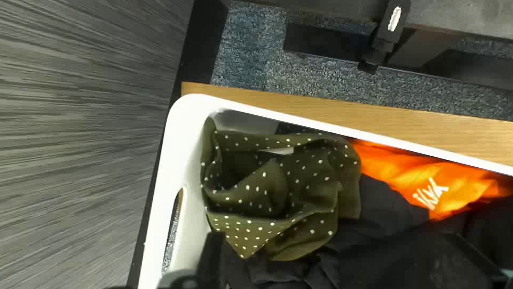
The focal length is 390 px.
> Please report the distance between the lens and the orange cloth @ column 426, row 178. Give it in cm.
Around 39.7 cm.
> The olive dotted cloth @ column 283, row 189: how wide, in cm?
Maybe 16.5 cm.
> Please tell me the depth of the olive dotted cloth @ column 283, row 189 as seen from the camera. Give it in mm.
406 mm.
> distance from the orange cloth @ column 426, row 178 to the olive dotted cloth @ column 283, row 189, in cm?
14.6 cm or so.
